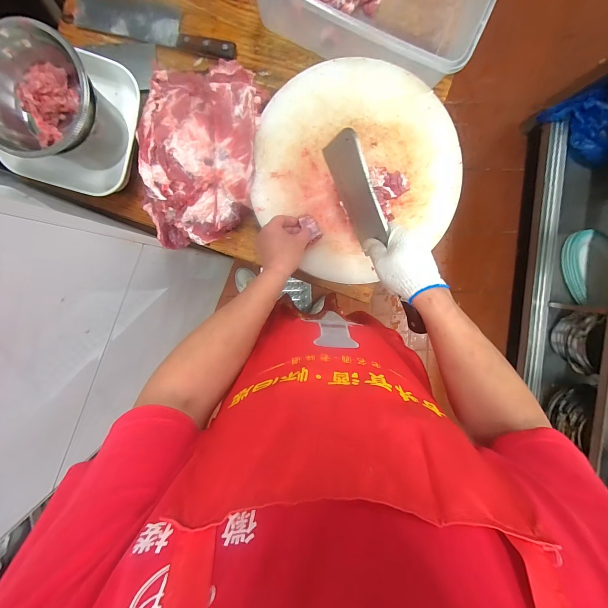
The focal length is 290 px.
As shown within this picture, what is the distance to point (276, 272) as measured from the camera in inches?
17.96

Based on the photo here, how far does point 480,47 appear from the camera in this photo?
4.924ft

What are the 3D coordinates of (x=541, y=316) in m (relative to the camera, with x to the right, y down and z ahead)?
(1.076, 0.056, 1.294)

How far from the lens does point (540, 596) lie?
15.0 cm

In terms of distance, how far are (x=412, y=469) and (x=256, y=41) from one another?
2.672ft

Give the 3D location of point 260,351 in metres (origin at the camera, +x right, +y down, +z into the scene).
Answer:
(-0.065, 0.070, 0.425)

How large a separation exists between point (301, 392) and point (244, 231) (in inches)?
17.45

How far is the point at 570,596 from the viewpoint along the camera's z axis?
0.517 ft

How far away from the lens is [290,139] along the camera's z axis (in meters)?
0.55

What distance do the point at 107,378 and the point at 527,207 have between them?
175.9 centimetres

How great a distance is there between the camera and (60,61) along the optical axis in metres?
0.50

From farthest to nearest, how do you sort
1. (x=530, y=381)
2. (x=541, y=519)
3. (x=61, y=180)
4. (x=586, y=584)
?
(x=530, y=381) > (x=61, y=180) > (x=541, y=519) > (x=586, y=584)

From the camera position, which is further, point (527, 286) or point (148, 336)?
point (527, 286)

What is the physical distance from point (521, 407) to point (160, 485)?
1.261 feet

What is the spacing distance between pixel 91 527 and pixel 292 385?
0.606ft

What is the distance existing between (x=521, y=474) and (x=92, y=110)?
746 millimetres

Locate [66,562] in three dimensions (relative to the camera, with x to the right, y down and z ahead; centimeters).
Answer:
(-14.9, 16.2, 17.9)

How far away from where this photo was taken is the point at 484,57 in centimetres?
150.5

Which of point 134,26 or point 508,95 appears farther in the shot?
point 508,95

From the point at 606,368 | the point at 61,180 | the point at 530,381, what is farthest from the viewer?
the point at 530,381

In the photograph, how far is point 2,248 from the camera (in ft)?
0.95

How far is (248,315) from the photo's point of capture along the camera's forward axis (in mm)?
410
